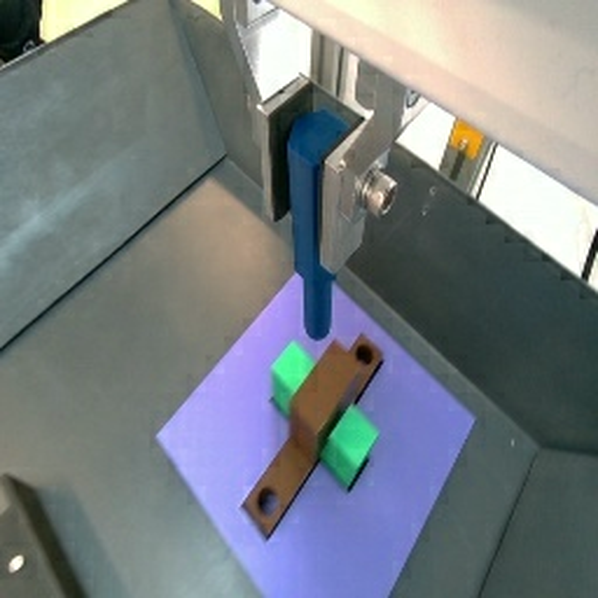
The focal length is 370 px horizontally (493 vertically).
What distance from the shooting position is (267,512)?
338 millimetres

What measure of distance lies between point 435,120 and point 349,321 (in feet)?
0.81

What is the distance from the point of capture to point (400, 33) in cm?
7.0

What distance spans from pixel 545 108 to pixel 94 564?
1.458ft

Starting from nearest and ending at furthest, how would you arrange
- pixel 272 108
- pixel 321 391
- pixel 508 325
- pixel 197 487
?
pixel 272 108 → pixel 321 391 → pixel 197 487 → pixel 508 325

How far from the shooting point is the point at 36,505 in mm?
369

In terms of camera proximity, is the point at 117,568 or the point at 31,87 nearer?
the point at 117,568

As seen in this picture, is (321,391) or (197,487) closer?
(321,391)

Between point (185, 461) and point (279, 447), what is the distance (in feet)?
0.30

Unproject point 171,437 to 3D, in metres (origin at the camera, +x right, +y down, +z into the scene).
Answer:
(-0.119, 0.104, 0.360)

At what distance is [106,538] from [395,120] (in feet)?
1.35

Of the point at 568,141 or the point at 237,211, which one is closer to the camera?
the point at 568,141

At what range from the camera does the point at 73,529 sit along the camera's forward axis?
1.224 feet

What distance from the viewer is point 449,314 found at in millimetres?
433

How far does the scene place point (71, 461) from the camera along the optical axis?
0.40 metres

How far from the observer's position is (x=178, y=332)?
0.47 m

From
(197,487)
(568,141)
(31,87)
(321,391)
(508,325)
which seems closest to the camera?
(568,141)

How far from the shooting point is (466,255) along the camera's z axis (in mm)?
395

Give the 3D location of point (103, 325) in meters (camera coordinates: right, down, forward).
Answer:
(-0.246, 0.027, 0.473)

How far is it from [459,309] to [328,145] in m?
0.35

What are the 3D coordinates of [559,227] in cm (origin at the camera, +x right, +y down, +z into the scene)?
(33.8, -6.7, 45.7)

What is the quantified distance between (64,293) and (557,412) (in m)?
0.61

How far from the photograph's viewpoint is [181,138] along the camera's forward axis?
0.56 meters
